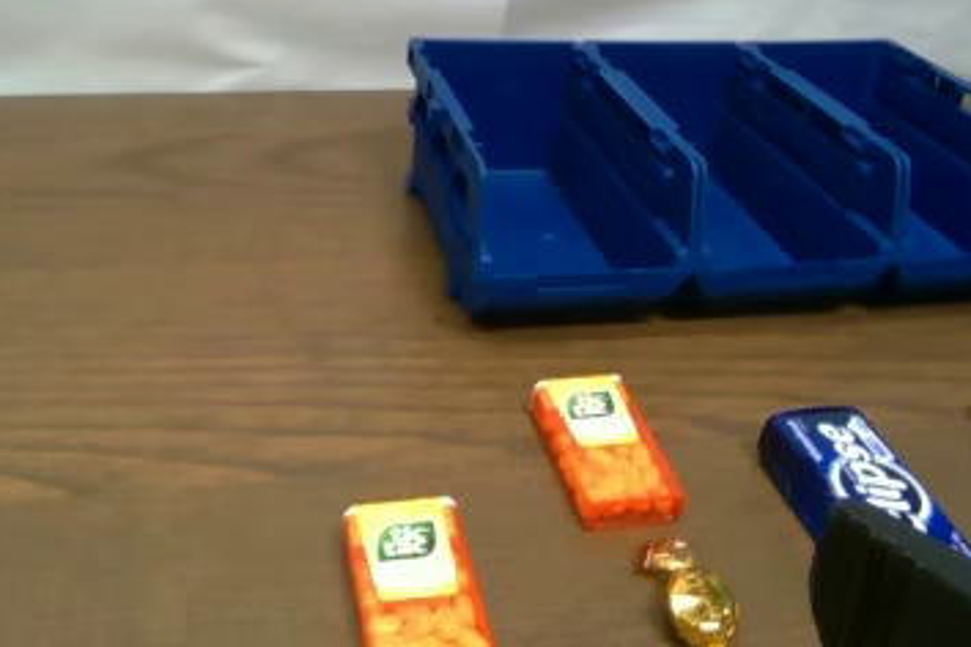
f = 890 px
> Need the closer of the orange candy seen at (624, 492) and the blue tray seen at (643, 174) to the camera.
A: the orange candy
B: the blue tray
A
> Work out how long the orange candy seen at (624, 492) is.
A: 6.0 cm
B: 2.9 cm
A
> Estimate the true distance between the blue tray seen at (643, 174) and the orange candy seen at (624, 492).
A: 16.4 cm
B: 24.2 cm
A
